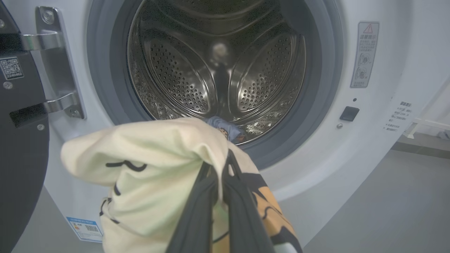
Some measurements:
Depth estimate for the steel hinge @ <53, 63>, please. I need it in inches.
7.8
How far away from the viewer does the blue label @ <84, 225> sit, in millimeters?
372
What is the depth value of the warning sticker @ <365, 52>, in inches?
8.2
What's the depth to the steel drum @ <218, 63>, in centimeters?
48.8
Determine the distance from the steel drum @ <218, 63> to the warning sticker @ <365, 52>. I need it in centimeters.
35.1
